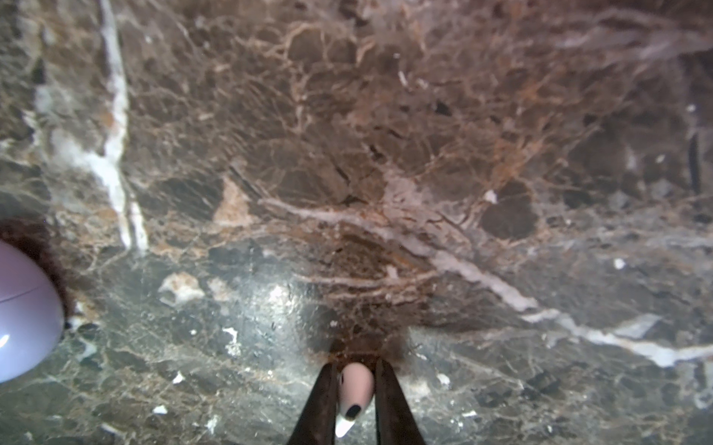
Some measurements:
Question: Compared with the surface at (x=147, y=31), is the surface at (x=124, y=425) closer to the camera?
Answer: No

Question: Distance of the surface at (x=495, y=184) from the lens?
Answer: Approx. 0.075 m

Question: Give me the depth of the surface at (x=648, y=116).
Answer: Approx. 0.069 m

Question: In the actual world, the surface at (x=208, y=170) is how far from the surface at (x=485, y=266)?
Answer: Approx. 0.091 m

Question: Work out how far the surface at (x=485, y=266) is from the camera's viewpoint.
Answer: Approx. 0.082 m

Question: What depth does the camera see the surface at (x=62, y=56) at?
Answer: Approx. 0.071 m

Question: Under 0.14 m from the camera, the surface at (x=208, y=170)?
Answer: Yes

